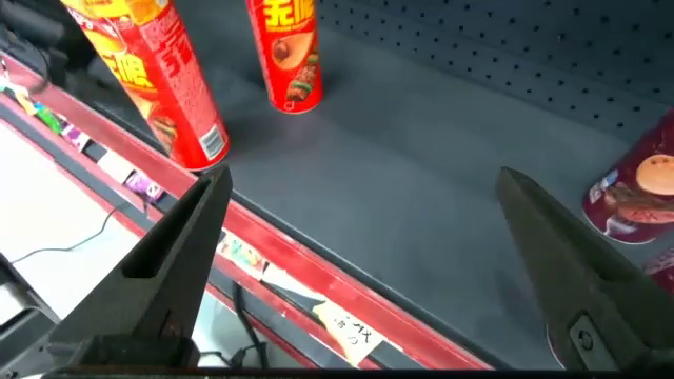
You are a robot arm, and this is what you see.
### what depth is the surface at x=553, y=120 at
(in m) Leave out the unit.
0.397

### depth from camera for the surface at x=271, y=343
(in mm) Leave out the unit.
1062

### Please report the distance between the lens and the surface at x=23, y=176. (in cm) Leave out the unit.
148.4

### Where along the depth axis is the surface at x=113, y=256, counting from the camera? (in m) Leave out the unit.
1.285

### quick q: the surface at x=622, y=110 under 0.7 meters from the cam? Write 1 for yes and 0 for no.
1

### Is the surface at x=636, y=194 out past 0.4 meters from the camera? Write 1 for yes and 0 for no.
0

